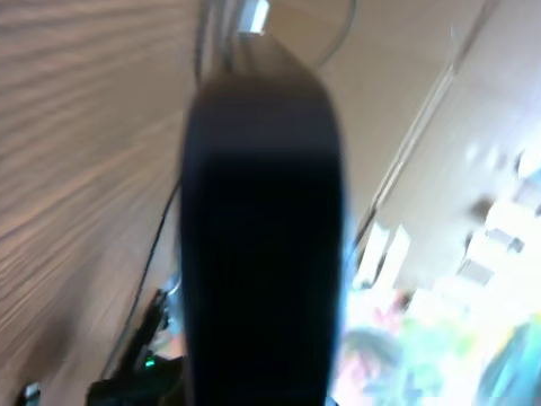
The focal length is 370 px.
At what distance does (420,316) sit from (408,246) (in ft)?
0.85

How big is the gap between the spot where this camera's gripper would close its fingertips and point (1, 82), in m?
0.10

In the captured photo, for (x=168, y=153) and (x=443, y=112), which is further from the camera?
(x=443, y=112)

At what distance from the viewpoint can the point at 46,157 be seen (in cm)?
13.8

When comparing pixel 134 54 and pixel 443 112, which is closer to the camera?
pixel 134 54

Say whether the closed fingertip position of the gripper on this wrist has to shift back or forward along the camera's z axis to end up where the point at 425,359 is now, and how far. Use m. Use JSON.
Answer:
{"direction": "back", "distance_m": 0.023}

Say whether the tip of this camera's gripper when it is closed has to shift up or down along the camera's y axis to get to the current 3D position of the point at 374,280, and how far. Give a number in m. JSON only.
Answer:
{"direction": "down", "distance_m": 0.193}

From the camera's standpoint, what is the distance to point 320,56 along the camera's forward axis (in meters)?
0.84

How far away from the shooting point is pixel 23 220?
13.6 cm

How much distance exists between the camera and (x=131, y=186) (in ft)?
0.85

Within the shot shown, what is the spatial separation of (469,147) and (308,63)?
445 mm

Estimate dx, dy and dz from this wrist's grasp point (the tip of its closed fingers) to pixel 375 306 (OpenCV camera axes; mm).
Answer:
(326, 281, 1034)

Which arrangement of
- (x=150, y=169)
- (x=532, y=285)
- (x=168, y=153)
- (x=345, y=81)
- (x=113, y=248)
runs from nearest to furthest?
(x=113, y=248) → (x=150, y=169) → (x=168, y=153) → (x=345, y=81) → (x=532, y=285)

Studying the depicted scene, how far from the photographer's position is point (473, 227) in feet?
3.29

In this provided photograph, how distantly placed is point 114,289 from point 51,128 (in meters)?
0.21

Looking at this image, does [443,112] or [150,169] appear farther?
[443,112]

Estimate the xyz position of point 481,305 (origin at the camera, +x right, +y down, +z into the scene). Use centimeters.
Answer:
(62.9, 30.4, 110.9)

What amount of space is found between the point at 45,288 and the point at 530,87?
3.339 ft

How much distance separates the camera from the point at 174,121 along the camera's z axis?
316 mm

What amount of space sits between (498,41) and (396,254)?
0.57 metres

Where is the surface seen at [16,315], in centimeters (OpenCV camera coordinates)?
(-11.3, 5.0, 15.6)

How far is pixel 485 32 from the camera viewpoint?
80.4 centimetres

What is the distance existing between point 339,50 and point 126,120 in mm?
737

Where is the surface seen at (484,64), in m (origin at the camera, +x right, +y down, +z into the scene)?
(0.477, -0.309, 0.832)

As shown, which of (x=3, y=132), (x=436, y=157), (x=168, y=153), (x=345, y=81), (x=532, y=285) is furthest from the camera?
(x=532, y=285)

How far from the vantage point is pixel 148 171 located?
11.43 inches

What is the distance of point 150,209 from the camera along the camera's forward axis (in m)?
0.34
